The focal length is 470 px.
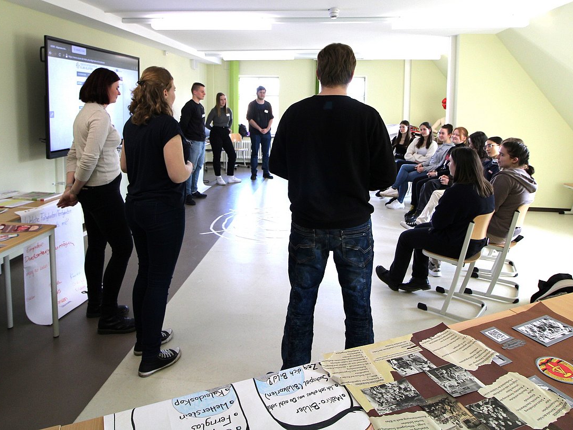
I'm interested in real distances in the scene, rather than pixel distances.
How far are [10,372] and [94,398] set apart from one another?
1.85ft

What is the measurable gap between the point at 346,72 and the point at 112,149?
1.54 m

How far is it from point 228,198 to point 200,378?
482 cm

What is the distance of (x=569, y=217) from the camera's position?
6.22 metres

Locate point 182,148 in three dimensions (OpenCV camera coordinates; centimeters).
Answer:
(-47, -30, 211)

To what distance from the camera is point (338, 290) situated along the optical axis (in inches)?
140

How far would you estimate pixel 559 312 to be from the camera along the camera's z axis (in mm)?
1496

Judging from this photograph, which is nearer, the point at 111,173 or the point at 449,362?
the point at 449,362

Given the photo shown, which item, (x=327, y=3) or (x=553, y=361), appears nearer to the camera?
(x=553, y=361)

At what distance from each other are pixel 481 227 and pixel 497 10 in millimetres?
3537

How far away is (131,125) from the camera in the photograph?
6.89 ft

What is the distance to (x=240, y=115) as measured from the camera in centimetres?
1167

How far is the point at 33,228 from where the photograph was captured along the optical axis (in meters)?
2.54

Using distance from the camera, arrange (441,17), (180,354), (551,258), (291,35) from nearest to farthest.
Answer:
(180,354) → (551,258) → (441,17) → (291,35)

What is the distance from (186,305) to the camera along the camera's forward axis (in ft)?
10.7

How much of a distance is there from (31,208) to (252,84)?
9.22 metres

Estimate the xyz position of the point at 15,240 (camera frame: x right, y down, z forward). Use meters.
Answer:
(-1.35, 0.13, 2.33)

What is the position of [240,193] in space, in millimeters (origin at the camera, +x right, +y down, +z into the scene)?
(-736, -351, 7499)

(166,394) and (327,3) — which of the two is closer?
(166,394)

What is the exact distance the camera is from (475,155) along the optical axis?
3.08 metres

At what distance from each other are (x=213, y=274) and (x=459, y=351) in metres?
2.85

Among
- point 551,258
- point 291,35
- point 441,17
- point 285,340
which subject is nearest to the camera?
point 285,340

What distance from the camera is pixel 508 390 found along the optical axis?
3.51ft
